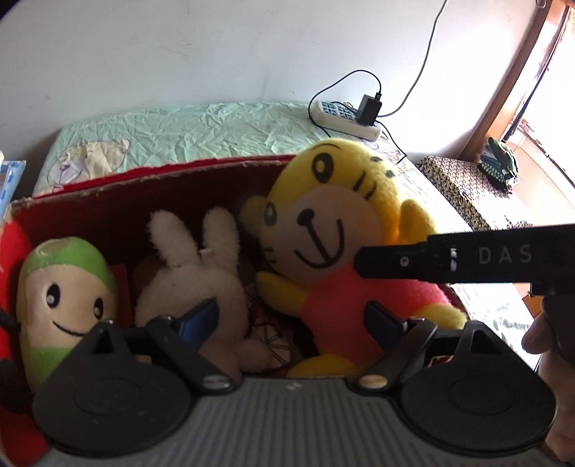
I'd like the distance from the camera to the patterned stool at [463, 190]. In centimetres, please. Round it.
Looks like 90 cm.
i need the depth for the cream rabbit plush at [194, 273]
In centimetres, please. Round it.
Its depth is about 15 cm.
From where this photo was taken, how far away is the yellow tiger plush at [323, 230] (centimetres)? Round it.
About 16 cm from the camera.
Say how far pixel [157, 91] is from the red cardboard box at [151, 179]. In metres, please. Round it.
That's roughly 0.43 m.
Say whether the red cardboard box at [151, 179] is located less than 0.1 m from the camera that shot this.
No.
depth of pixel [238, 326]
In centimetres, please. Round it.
16 cm or so.
